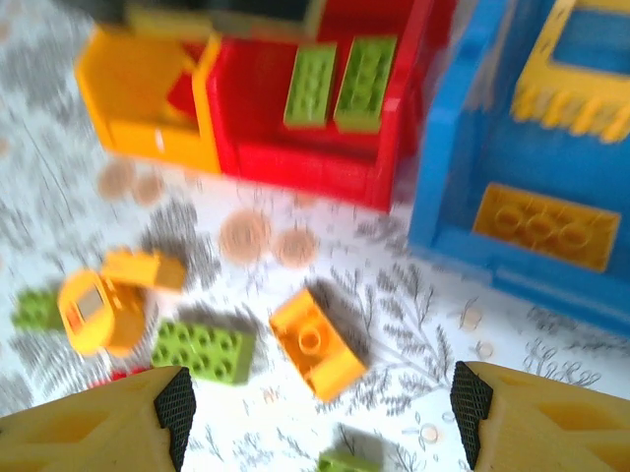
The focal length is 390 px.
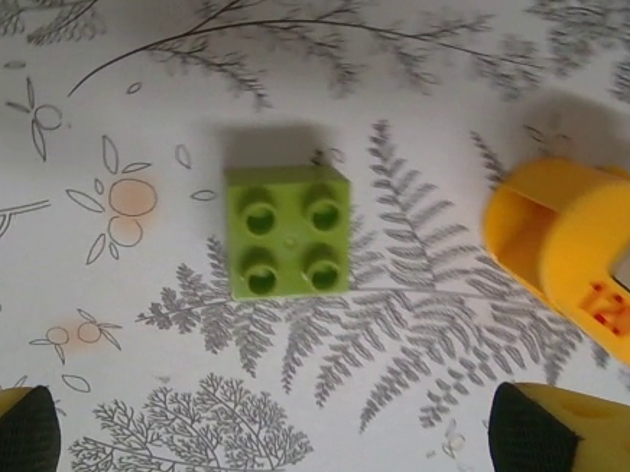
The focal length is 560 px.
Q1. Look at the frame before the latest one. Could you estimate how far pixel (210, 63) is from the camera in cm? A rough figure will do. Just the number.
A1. 23

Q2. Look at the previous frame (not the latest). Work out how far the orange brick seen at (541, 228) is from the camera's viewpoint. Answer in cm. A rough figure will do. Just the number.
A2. 20

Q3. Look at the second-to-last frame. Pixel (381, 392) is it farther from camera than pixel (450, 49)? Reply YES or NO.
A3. NO

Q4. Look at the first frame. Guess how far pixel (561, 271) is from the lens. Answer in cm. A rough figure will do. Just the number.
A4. 16

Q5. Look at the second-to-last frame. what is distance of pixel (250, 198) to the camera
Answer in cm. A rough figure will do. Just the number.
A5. 29

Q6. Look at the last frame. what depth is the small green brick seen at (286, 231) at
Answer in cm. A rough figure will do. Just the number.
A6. 14

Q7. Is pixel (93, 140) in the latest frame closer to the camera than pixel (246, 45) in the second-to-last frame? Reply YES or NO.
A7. YES

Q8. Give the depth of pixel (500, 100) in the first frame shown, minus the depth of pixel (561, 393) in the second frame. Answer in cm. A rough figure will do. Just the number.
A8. 15

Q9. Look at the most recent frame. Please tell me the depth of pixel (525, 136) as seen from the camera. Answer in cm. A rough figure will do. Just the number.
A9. 17

